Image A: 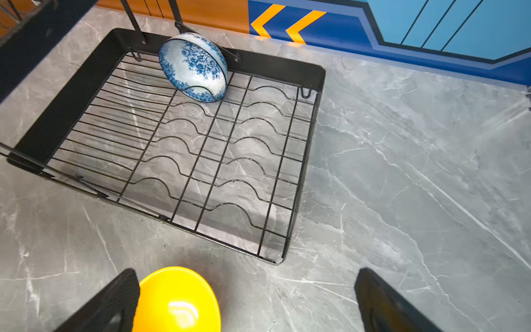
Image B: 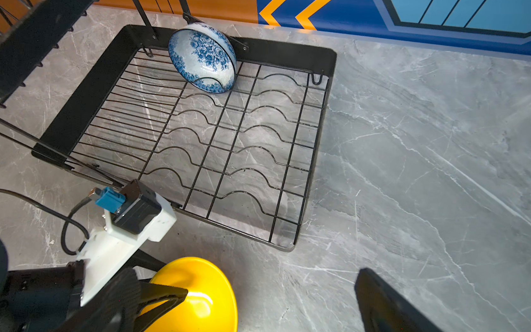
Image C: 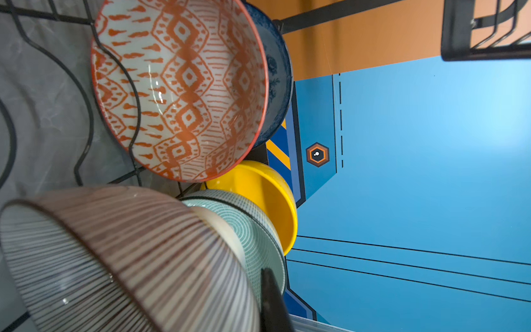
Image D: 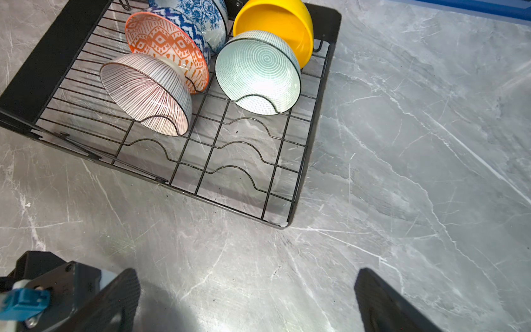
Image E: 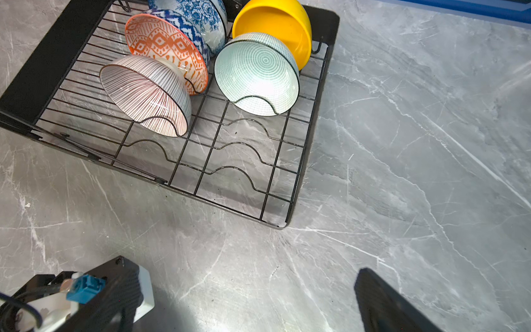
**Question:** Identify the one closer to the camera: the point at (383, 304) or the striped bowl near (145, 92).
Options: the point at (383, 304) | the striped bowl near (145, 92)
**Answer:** the point at (383, 304)

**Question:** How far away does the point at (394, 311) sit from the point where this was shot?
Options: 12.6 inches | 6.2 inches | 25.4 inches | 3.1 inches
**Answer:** 3.1 inches

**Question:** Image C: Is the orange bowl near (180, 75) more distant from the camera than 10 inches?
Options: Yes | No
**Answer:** No

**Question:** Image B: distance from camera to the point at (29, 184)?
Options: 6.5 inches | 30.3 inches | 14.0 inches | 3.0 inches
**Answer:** 14.0 inches

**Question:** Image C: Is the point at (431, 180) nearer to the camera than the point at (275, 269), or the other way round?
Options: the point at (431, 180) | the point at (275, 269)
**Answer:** the point at (275, 269)

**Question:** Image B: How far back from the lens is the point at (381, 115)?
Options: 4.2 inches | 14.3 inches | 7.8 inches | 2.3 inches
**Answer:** 14.3 inches

